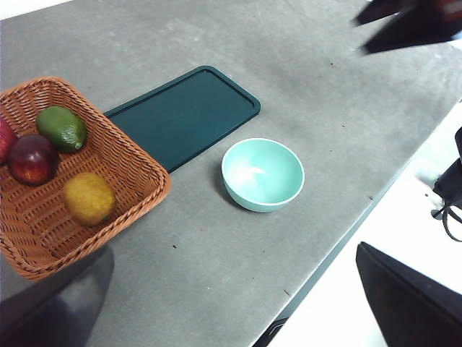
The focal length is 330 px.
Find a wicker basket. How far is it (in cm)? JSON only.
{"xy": [43, 217], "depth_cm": 42.7}
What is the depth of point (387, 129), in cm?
63.7
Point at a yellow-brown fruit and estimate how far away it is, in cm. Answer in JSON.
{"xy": [88, 199], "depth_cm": 40.1}
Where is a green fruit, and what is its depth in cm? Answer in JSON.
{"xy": [62, 128], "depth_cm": 45.3}
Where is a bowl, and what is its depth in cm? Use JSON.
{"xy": [262, 174], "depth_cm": 52.1}
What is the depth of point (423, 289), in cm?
8.6
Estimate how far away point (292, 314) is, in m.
0.41
